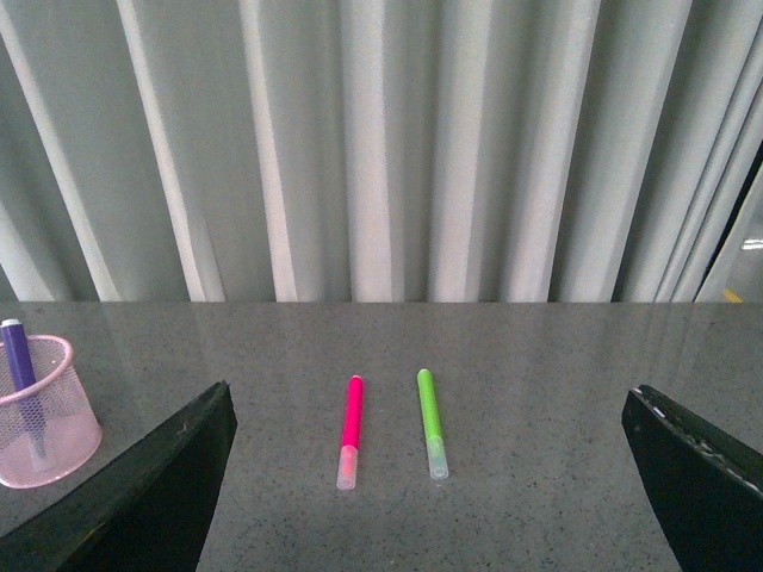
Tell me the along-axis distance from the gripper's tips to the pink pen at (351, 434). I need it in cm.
About 23.5 centimeters along the axis.
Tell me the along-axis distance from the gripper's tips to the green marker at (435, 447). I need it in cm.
About 21.7 centimeters along the axis.
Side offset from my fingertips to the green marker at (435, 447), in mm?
From here, 38 millimeters to the right.
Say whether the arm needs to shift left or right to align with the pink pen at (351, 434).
Going by the photo, left.
